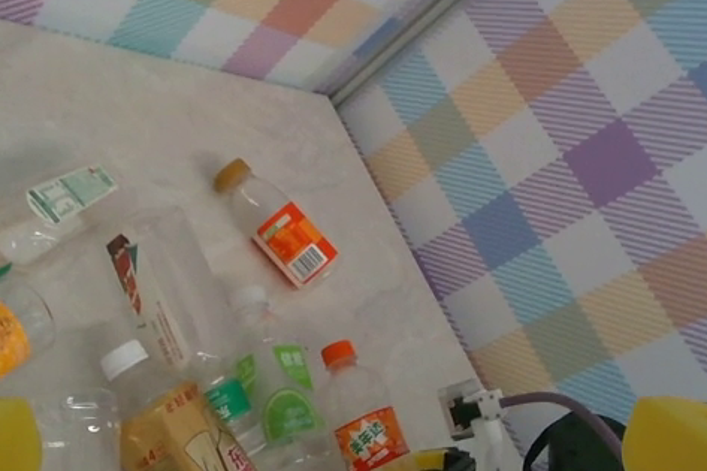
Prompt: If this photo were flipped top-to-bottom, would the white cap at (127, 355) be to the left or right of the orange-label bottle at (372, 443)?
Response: left

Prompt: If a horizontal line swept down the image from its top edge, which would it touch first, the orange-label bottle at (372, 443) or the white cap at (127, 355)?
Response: the white cap

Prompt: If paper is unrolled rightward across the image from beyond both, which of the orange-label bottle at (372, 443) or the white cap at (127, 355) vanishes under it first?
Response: the white cap

